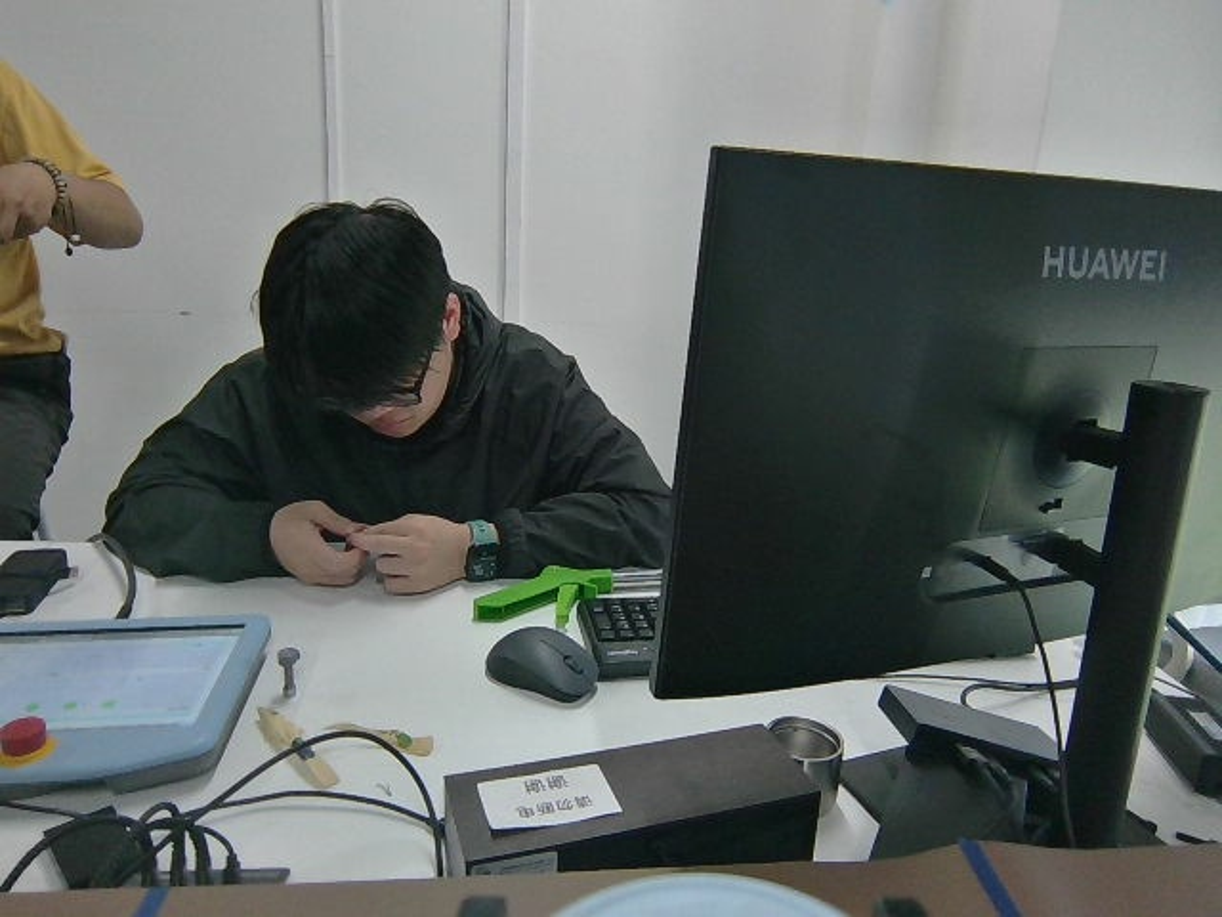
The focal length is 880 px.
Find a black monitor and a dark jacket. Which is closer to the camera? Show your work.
Black monitor: at (909, 329), depth: about 49.4 cm
Dark jacket: at (524, 449), depth: about 109.2 cm
Depths: 49.4 < 109.2
Closer: black monitor
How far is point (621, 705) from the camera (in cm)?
76.5
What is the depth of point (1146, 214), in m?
0.533
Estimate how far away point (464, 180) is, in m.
2.153
